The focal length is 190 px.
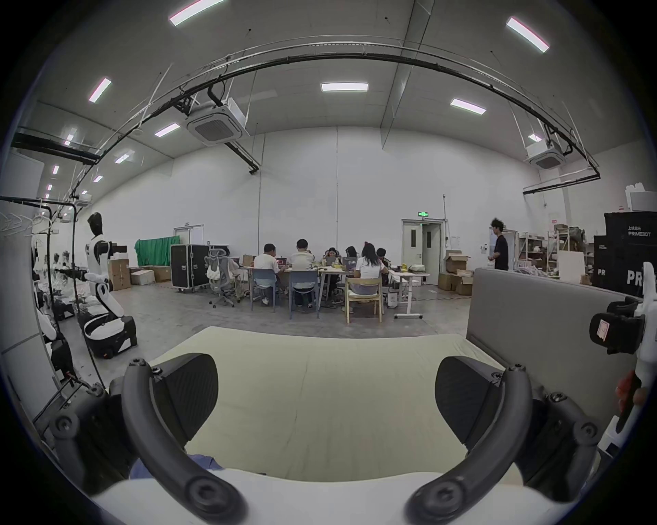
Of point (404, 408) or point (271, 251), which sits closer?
point (404, 408)

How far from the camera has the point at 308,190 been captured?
19.244 ft

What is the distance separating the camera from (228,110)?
7.066 feet

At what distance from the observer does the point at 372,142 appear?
18.389 ft

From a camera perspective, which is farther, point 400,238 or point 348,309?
point 400,238

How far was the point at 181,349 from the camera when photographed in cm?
91.5

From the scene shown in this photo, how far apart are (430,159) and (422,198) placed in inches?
61.42

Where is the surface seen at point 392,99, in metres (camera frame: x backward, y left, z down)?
(-3.855, -1.719, -4.458)

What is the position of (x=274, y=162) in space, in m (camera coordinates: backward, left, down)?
(-5.859, 1.817, -3.404)

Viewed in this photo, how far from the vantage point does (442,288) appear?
17.823 ft

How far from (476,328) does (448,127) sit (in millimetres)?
7009

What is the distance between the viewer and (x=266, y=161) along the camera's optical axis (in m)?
5.874

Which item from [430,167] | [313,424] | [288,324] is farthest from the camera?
[430,167]

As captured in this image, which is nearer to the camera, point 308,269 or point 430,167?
point 308,269

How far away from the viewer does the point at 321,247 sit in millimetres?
5963

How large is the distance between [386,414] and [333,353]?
546mm

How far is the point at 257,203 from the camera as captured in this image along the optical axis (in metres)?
5.998

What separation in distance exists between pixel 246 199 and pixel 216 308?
4.138 m

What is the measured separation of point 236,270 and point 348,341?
331.6 cm

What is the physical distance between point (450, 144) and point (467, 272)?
471.6cm

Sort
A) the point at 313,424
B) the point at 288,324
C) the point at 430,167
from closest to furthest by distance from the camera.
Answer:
the point at 313,424 → the point at 288,324 → the point at 430,167

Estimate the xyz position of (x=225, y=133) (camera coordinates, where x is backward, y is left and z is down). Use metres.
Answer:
(-2.699, 1.880, -2.369)

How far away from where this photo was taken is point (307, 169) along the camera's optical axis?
581.4cm
